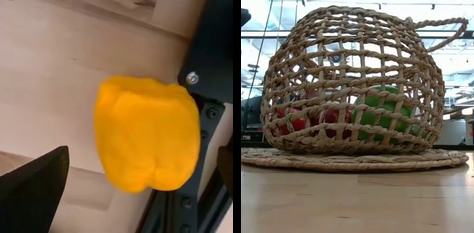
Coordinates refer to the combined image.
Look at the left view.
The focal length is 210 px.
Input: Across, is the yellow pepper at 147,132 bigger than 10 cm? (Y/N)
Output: N
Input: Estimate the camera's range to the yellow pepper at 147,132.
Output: Maybe 0.123 m.
